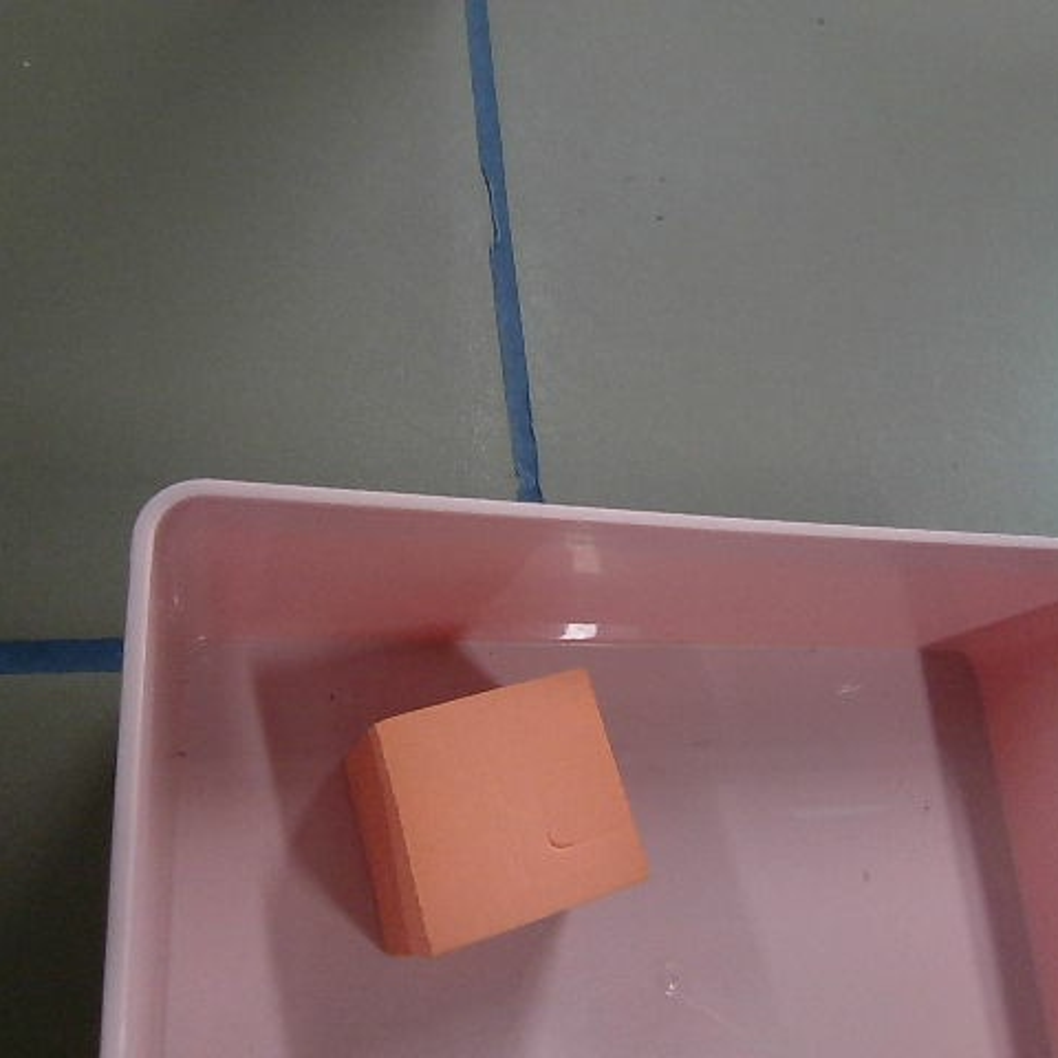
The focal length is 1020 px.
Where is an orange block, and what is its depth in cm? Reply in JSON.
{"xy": [490, 799], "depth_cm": 27.2}
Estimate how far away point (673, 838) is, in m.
0.348
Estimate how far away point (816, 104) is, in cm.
50.4
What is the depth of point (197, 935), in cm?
28.7
